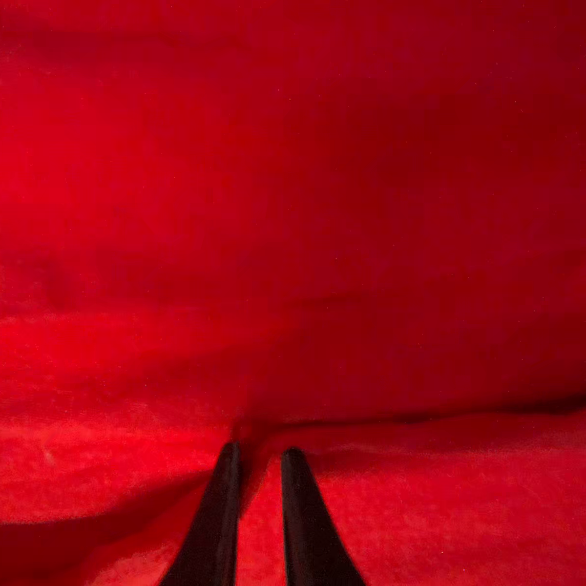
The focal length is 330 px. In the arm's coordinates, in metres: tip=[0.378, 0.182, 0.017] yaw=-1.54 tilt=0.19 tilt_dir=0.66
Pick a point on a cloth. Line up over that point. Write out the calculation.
Cloth: at (152, 230)
Where the gripper would land: (248, 466)
Offset right in the picture ≈ -0.022 m
Offset up in the picture ≈ 0.065 m
Picture right, in the arm's axes = (cos(yaw), sin(yaw)) = (cos(-1.54), sin(-1.54)) = (0.031, -1.000)
Picture up, in the arm's axes = (-sin(yaw), cos(yaw)) = (1.000, 0.031)
Move = offset right * picture right + offset up * picture up = -0.022 * (0.031, -1.000) + 0.065 * (1.000, 0.031) = (0.064, 0.024) m
New position = tip + move = (0.378, 0.182) + (0.064, 0.024) = (0.442, 0.206) m
Distance to move = sqrt(0.064^2 + 0.024^2) = 0.068 m
Lined up to begin with (within 0.02 m)? 0.068 >= 0.02, so no
